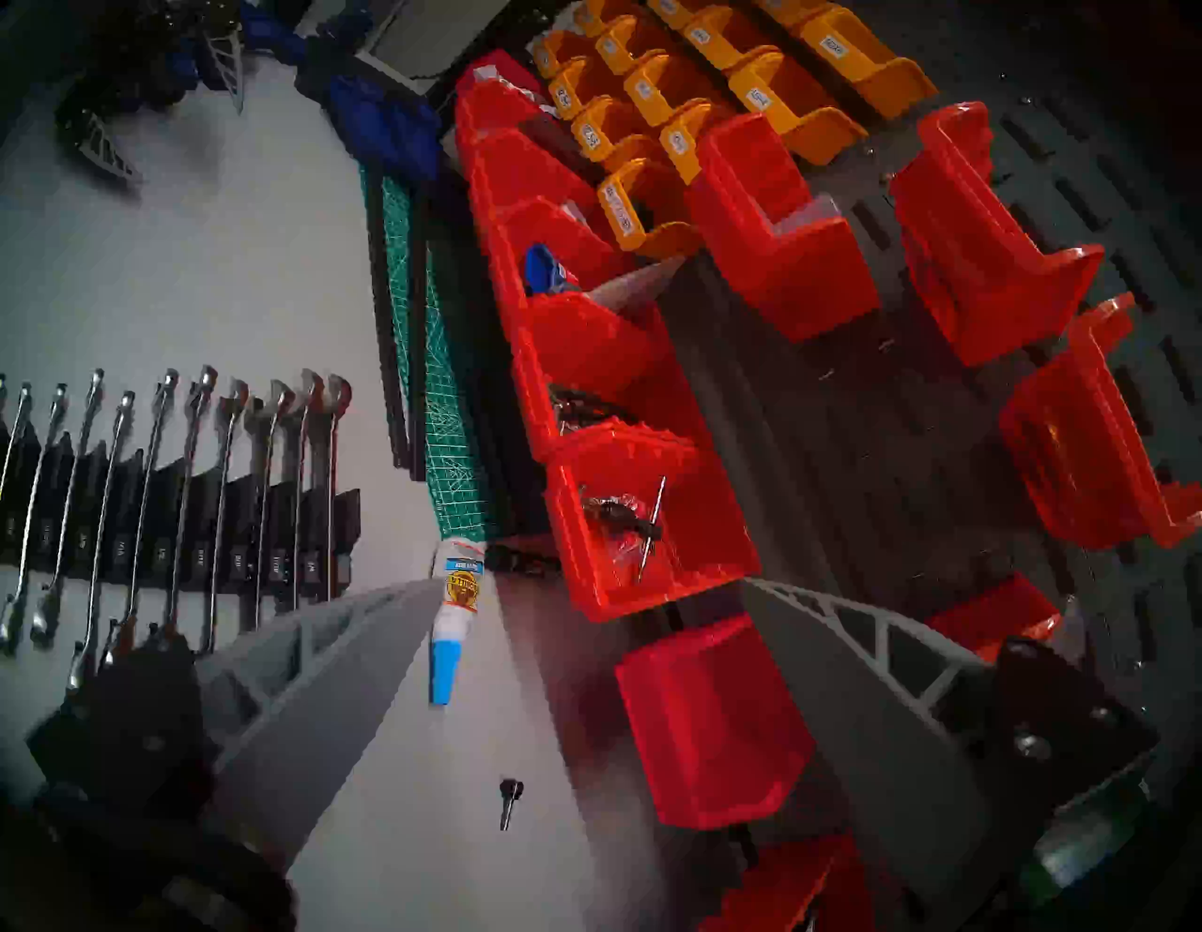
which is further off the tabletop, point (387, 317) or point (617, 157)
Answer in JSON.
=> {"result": "point (617, 157)"}
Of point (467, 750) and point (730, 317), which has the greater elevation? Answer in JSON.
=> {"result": "point (730, 317)"}
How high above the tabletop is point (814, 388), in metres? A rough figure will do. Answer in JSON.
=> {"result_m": 0.25}
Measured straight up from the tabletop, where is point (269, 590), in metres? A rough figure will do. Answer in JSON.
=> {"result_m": 0.02}
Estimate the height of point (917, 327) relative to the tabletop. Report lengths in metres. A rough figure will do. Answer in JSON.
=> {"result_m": 0.34}
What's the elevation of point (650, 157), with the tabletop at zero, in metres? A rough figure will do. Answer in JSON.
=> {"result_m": 0.22}
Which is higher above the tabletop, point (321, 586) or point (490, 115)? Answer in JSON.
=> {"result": "point (490, 115)"}
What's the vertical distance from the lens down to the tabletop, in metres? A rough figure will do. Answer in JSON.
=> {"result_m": 0.28}
